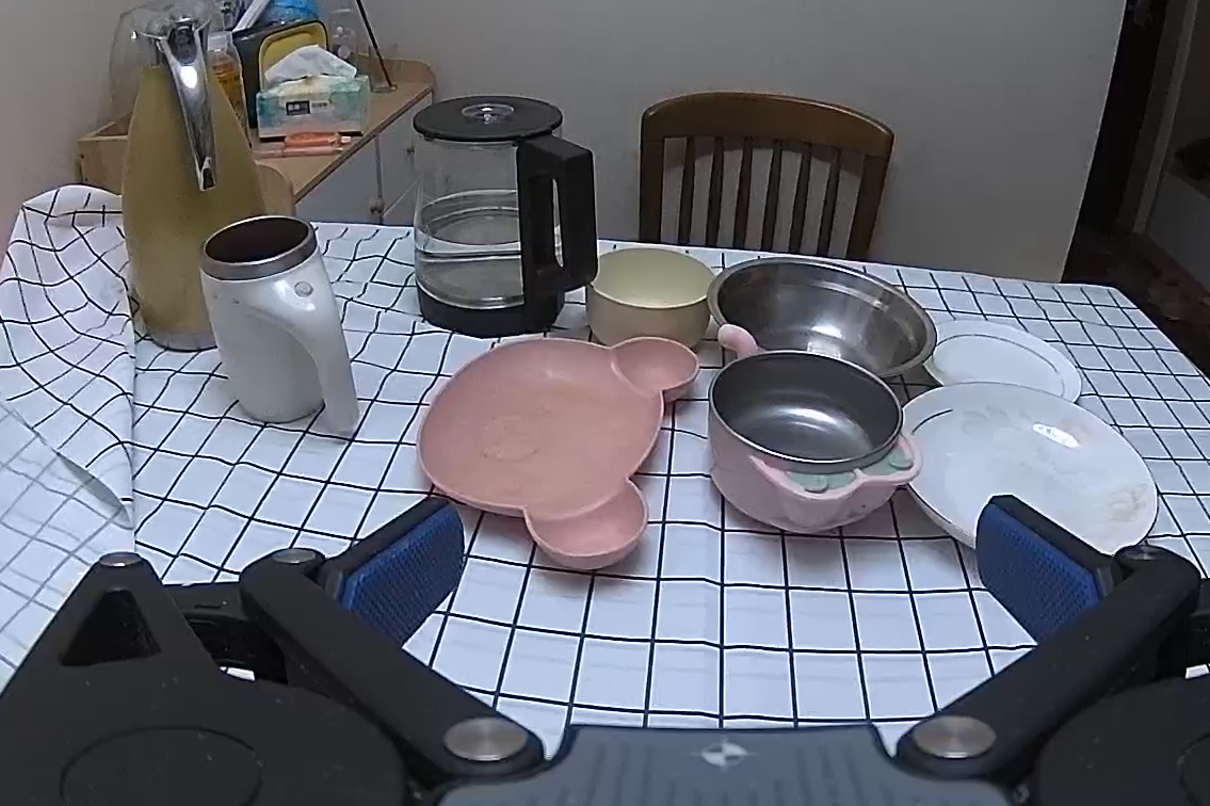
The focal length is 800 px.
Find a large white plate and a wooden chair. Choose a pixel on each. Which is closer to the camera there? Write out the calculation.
Large white plate: at (1035, 462), depth ≈ 56.7 cm
Wooden chair: at (763, 174), depth ≈ 146.4 cm
Compare the depths: 56.7 < 146.4
Answer: large white plate
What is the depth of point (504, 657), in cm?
38.3
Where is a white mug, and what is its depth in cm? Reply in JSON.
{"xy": [278, 323], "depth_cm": 46.9}
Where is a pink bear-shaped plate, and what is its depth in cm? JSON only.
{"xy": [545, 440], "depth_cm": 54.5}
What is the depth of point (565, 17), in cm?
131.5
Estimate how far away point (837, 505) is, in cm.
45.3
